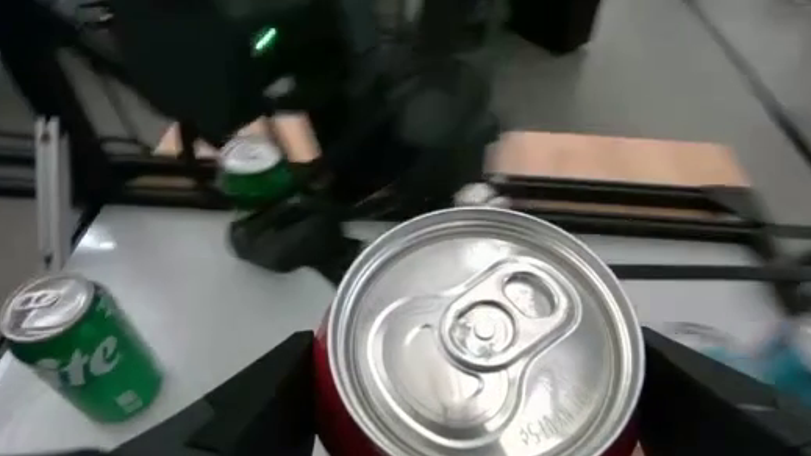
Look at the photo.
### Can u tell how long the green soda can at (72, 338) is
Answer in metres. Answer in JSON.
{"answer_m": 0.126}

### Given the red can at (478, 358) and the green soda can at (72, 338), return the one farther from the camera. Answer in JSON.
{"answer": "green soda can"}

